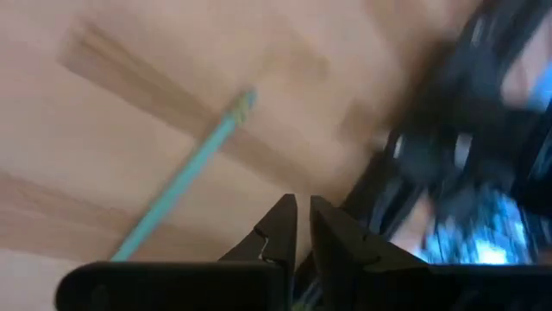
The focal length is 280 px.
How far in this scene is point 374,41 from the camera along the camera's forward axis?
0.648ft

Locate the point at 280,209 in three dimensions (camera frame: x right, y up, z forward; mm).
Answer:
(1, -17, 90)

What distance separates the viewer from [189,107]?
153 mm

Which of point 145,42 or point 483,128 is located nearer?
point 145,42

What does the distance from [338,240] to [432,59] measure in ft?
0.737

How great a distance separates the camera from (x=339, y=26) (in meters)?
0.179

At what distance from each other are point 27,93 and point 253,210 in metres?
0.138

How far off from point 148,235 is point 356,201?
16.6cm

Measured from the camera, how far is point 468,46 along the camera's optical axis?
0.219 meters

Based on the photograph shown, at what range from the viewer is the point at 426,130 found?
22.7 cm

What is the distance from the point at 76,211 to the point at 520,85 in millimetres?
434

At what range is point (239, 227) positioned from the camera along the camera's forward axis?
0.200 m

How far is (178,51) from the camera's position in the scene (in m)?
0.140

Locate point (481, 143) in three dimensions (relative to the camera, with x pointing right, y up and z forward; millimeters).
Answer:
(146, 10, 198)

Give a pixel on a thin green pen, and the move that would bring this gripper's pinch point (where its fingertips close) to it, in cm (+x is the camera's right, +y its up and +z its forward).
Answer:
[180,187], offset (-6.8, 0.1, 5.8)

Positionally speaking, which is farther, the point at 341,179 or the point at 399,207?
the point at 399,207

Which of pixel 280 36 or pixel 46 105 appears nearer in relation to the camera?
pixel 46 105

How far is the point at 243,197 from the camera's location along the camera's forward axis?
19.2 centimetres
